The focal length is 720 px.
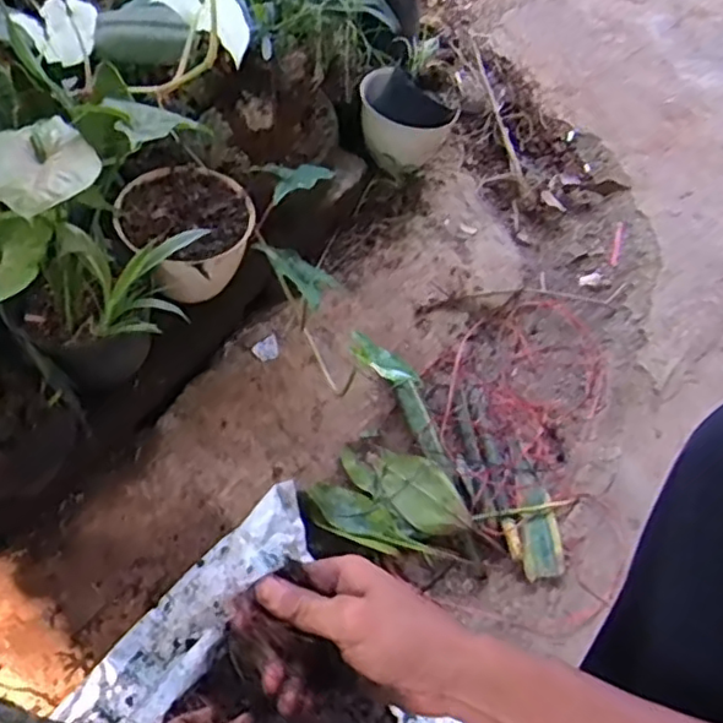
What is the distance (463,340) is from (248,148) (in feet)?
1.23

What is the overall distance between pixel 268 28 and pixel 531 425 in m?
0.58

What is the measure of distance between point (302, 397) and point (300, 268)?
0.16 m

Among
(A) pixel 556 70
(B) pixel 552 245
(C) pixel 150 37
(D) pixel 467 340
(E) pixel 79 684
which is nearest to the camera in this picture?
(E) pixel 79 684

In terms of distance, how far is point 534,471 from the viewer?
878 millimetres

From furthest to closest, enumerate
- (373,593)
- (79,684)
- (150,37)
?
(150,37) > (79,684) > (373,593)

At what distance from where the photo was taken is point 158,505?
2.572 ft

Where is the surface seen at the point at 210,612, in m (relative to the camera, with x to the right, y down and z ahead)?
(-0.148, 0.245, 0.713)

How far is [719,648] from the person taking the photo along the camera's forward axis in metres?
0.43

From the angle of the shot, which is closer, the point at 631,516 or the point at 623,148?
the point at 631,516

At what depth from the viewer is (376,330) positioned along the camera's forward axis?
3.116ft

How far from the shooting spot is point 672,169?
1.18 meters

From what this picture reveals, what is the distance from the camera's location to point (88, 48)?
2.546 feet

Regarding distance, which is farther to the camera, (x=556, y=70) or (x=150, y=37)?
(x=556, y=70)

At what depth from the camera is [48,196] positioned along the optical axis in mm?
524

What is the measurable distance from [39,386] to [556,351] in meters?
0.66

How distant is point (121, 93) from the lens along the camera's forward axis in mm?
660

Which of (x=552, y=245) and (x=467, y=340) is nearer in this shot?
(x=467, y=340)

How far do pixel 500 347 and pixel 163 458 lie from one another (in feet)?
1.54

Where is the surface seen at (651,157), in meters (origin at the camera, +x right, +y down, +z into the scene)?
(0.483, -0.340, 1.193)

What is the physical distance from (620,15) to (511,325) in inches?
33.59

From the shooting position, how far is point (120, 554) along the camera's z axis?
74.9 cm

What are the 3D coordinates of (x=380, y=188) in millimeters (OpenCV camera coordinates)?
(28, -252, 1048)
